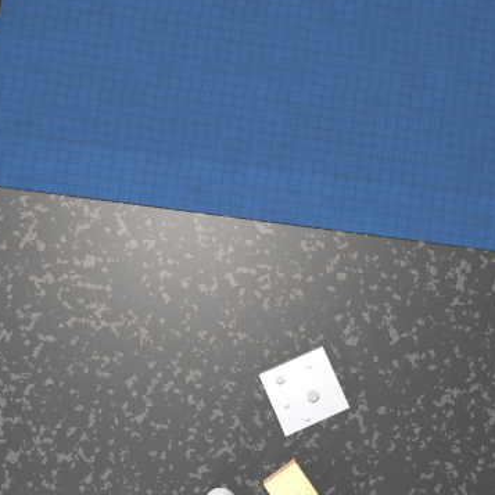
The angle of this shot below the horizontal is 87°.
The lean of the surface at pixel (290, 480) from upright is 90°.
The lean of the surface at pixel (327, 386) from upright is 90°.
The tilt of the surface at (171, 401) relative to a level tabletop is 0°.
